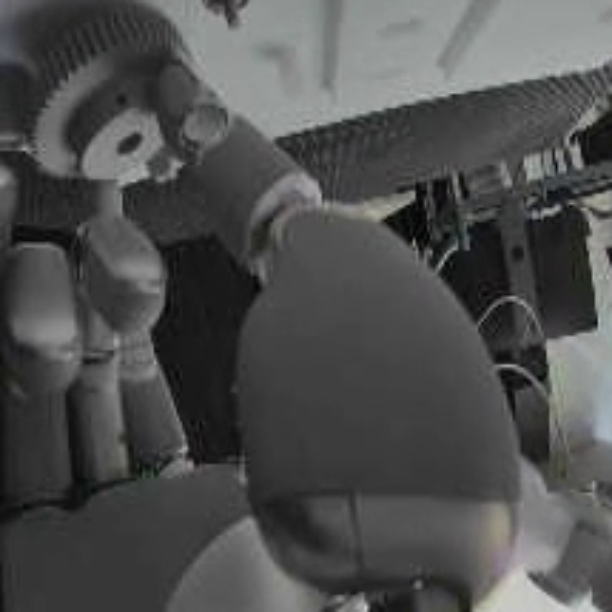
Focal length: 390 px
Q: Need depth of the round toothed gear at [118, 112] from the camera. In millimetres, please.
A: around 98 mm
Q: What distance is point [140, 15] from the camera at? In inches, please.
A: around 3.6 in
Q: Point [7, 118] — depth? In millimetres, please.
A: around 92 mm
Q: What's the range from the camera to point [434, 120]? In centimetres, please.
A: around 30.5 cm
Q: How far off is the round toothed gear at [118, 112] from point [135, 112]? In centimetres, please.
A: around 0.6 cm
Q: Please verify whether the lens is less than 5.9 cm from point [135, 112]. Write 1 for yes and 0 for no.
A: 0
